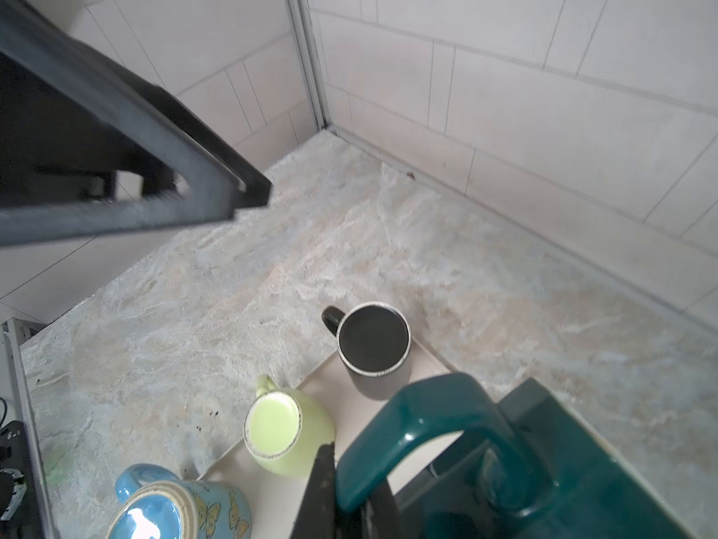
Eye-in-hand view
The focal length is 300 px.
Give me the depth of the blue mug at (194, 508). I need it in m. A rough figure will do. Around 0.24 meters.
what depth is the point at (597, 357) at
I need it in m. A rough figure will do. Around 0.37 meters.
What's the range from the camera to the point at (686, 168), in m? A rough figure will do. Around 0.33 meters.
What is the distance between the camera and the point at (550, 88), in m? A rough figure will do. Around 0.38 meters.
